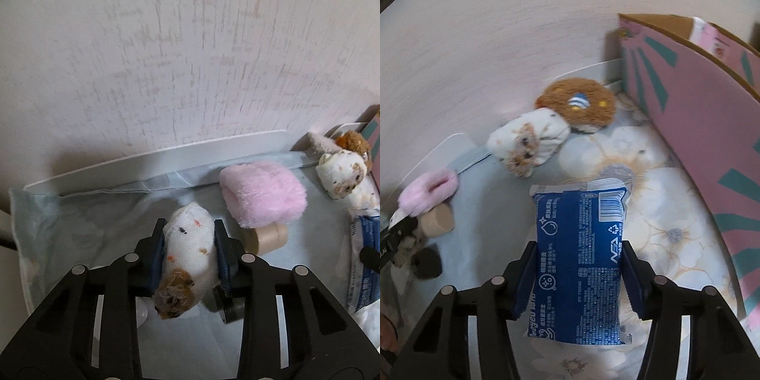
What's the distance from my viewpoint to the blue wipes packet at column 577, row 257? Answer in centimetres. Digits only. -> 10.1
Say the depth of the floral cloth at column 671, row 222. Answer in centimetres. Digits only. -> 12.5
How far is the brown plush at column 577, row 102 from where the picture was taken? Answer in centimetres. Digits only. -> 14.1
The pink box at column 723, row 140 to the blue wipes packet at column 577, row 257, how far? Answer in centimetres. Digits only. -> 11.5
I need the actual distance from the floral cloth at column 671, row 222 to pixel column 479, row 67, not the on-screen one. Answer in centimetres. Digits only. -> 21.0
